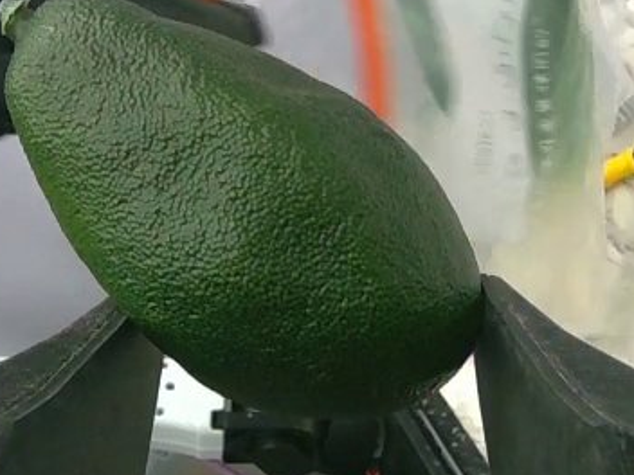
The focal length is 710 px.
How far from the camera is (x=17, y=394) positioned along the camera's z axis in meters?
0.089

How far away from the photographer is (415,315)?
0.356 ft

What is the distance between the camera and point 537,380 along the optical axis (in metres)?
0.095

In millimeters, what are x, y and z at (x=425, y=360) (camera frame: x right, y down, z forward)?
(17, 19, 112)

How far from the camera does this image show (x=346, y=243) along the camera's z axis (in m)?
0.104

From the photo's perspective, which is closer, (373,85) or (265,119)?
(265,119)

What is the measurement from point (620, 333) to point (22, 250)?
0.580 meters

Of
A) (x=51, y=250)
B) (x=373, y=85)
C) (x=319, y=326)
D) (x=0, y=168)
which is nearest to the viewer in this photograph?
(x=319, y=326)

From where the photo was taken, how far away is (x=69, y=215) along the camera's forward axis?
0.361 ft

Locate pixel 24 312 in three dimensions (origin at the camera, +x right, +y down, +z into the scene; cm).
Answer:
(-31.5, 8.0, 78.1)

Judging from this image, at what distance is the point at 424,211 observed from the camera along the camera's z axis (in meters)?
0.115

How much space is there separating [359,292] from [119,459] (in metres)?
0.046

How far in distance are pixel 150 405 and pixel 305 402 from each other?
3.3 centimetres

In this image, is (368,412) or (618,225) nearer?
(368,412)

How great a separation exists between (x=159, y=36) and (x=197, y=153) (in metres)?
0.021

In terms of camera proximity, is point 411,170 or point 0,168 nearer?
point 411,170

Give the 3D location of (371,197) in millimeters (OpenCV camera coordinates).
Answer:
(8, -6, 107)

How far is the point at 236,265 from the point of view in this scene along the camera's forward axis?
0.101 m

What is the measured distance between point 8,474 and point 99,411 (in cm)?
2.7

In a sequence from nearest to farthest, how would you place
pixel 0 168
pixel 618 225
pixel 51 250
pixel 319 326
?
pixel 319 326 < pixel 618 225 < pixel 0 168 < pixel 51 250

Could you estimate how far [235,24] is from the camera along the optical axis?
22.6cm

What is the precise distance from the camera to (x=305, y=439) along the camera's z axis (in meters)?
0.500

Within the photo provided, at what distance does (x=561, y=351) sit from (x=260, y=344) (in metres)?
0.043
